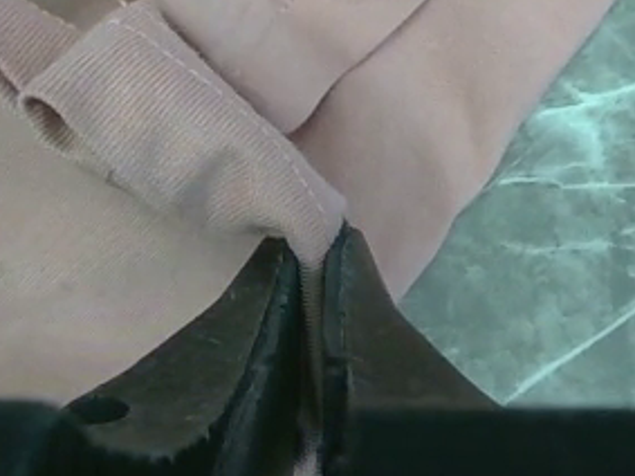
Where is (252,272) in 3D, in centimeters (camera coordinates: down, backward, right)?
(0.4, -11.9, -0.9)

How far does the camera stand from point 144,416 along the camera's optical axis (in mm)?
74

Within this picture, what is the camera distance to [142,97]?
12.4cm

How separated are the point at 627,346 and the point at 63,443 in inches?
7.91

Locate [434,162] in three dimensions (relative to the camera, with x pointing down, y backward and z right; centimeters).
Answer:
(-1.7, -19.6, 2.6)

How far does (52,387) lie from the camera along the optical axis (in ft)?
0.591

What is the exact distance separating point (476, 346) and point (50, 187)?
0.106 m

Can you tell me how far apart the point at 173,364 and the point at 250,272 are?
31mm

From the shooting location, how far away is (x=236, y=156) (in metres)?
0.129

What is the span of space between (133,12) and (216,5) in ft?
0.149

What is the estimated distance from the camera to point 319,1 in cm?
18.5

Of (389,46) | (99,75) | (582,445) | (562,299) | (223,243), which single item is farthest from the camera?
(562,299)

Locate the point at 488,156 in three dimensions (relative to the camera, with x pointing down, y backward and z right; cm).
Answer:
(-1.8, -19.6, 3.8)

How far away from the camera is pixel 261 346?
9.4 centimetres

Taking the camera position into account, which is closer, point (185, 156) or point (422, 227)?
point (185, 156)

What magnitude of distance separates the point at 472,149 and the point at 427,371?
0.117m

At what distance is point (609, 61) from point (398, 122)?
53 mm

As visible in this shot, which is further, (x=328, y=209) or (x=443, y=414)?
(x=328, y=209)

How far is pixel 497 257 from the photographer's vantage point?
0.209 meters

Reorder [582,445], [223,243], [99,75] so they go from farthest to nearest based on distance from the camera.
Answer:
1. [223,243]
2. [99,75]
3. [582,445]

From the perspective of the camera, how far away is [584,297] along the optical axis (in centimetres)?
21.3

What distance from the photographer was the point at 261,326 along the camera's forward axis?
9.9cm

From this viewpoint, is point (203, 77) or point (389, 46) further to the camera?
point (389, 46)
